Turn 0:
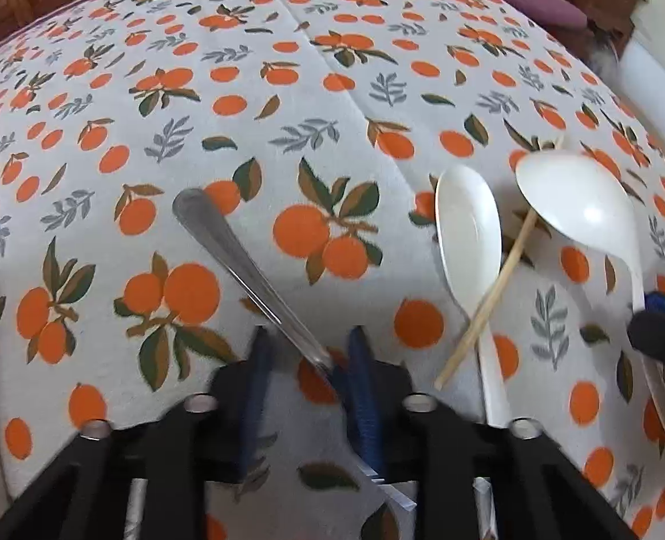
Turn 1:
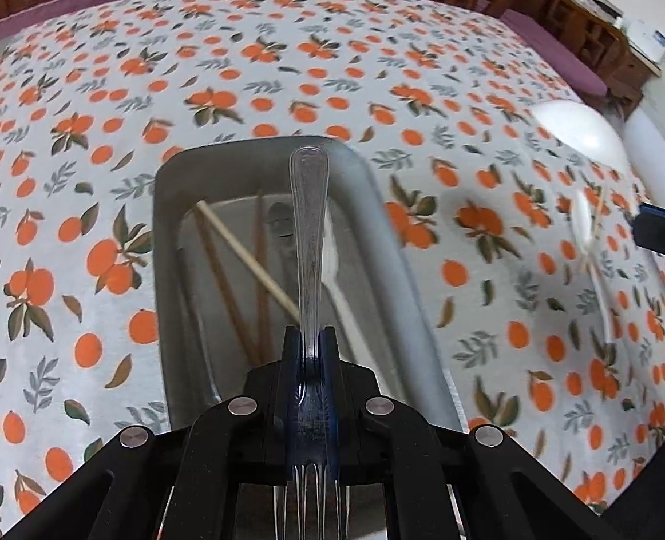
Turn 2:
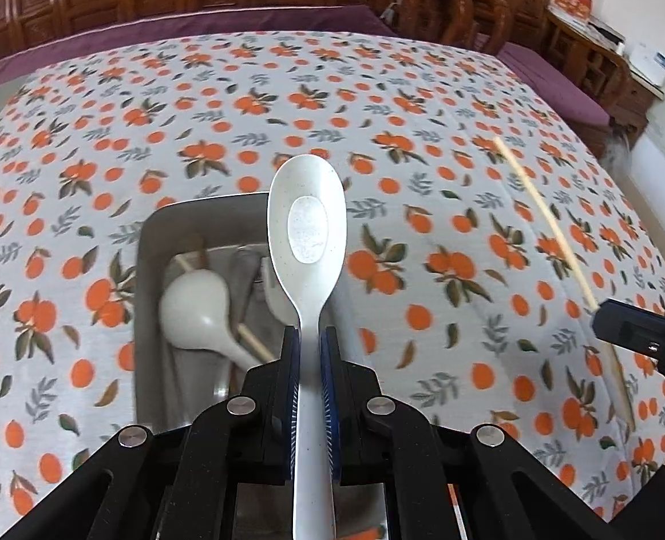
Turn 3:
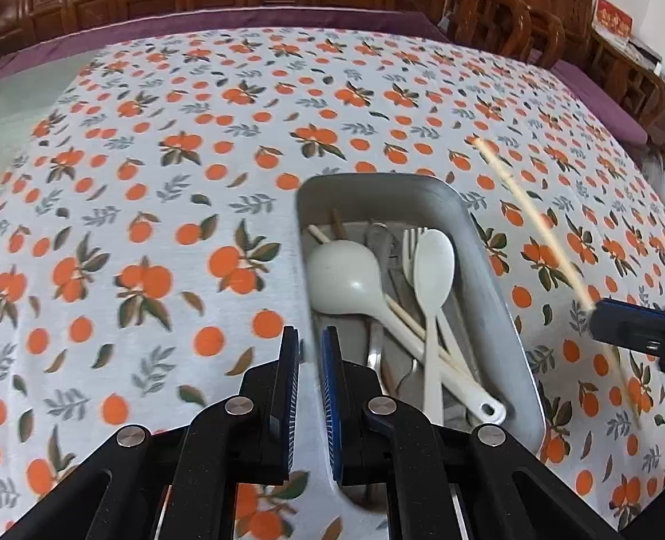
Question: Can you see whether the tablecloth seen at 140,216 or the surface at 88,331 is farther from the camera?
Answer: the tablecloth seen at 140,216

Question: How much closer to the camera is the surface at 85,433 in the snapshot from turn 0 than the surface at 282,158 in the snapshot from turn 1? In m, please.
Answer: 0.149 metres

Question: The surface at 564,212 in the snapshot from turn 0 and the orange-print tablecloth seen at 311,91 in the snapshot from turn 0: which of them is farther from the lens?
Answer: the orange-print tablecloth seen at 311,91 in the snapshot from turn 0

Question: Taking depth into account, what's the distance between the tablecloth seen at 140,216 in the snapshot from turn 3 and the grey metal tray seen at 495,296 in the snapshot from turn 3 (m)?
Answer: 0.283 metres

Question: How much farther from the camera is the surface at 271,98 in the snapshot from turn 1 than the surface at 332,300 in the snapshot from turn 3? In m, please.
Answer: 0.071 metres

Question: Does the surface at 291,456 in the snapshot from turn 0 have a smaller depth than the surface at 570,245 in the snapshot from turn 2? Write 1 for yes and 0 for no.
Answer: 1

